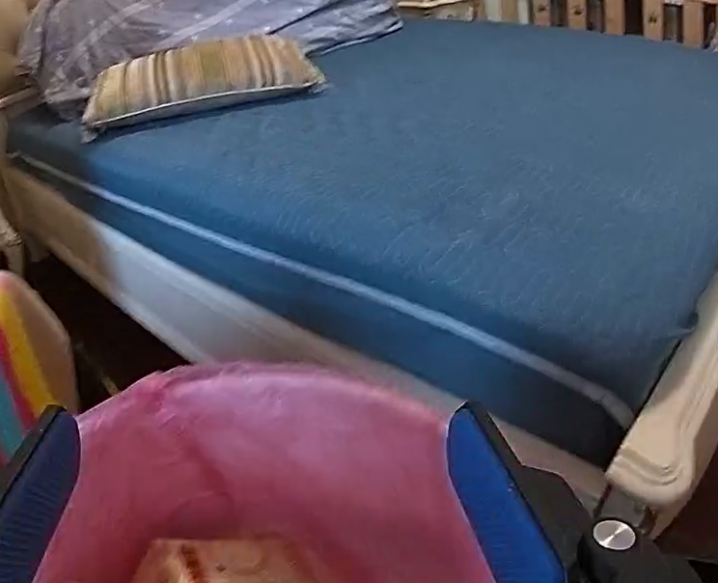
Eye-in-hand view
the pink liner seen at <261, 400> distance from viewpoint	11.5 inches
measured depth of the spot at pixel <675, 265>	24.9 inches
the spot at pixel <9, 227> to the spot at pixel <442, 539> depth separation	53.0 inches
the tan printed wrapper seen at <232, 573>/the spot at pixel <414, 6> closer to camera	The tan printed wrapper seen at <232, 573>
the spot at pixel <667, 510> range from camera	19.7 inches
